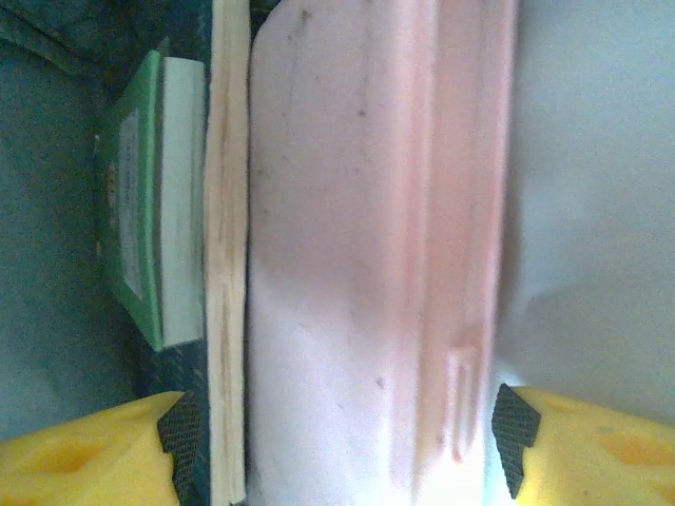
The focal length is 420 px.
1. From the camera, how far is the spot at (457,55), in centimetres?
8.2 cm
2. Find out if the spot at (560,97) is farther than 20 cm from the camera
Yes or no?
No
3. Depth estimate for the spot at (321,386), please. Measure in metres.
0.106 m
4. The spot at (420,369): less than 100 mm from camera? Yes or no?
Yes
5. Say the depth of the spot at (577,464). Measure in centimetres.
6.2 cm
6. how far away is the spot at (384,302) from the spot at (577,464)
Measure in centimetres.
4.1 cm
